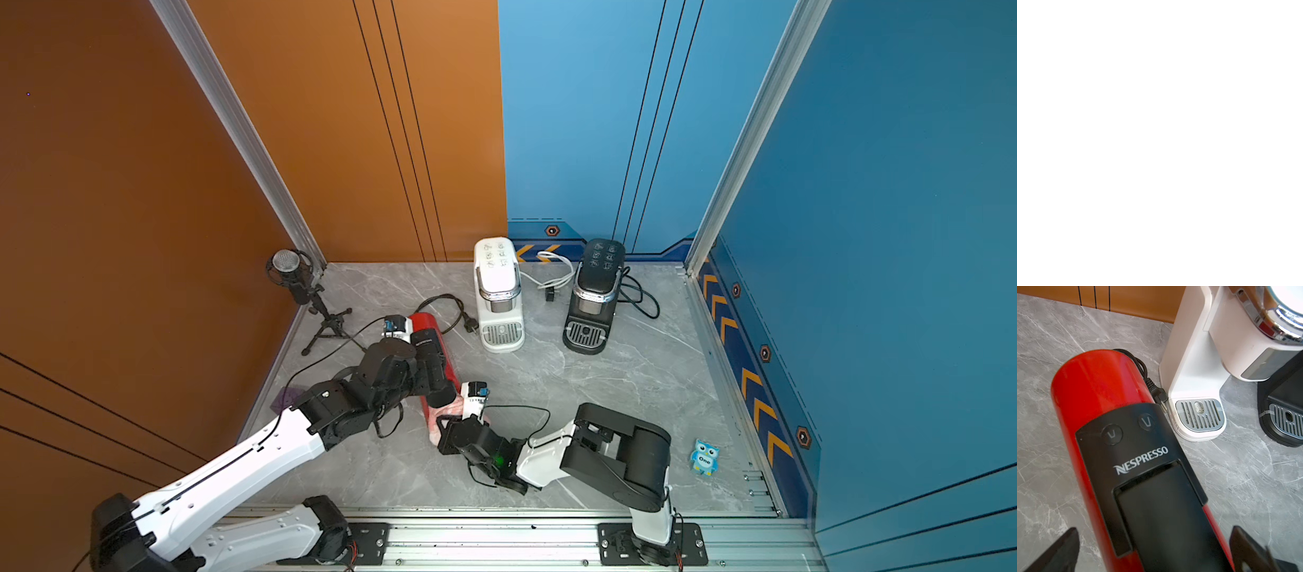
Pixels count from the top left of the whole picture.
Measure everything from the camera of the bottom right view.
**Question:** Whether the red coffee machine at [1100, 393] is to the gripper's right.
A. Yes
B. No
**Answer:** B

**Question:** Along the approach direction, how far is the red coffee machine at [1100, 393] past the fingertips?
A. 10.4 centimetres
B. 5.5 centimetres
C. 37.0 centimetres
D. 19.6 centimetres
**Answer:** B

